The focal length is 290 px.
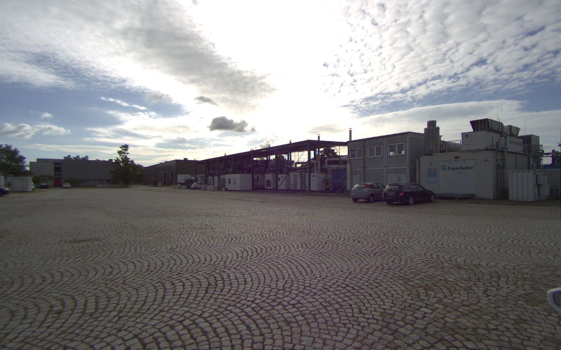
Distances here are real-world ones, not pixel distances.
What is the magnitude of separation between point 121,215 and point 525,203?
22.3m

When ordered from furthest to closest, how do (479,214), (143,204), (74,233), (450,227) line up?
(143,204) → (479,214) → (450,227) → (74,233)

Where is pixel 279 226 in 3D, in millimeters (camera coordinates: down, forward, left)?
(1372, 8276, 84)

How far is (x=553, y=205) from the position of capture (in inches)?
649

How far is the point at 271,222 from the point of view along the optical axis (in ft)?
30.4

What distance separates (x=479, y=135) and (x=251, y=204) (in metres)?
18.0

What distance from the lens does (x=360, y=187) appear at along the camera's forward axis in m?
21.9

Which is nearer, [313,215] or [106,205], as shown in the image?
[313,215]

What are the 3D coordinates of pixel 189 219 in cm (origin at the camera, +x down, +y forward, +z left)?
(141, 987, 320)

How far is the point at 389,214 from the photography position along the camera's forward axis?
38.9 ft

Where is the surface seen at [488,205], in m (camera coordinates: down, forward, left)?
(1.61, 16.96, -12.14)

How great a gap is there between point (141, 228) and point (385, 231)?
22.4 ft

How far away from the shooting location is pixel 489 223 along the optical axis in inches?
360

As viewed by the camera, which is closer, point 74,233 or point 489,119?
point 74,233

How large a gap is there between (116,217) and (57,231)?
3244 millimetres

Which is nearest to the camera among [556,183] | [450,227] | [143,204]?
[450,227]

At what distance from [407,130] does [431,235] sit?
21564mm

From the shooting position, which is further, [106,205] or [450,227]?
[106,205]

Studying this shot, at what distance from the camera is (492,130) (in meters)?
23.0

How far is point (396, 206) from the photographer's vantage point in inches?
680

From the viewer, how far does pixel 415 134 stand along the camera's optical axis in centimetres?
2743

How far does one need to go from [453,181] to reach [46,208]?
2755 cm

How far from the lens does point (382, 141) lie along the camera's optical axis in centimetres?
2865
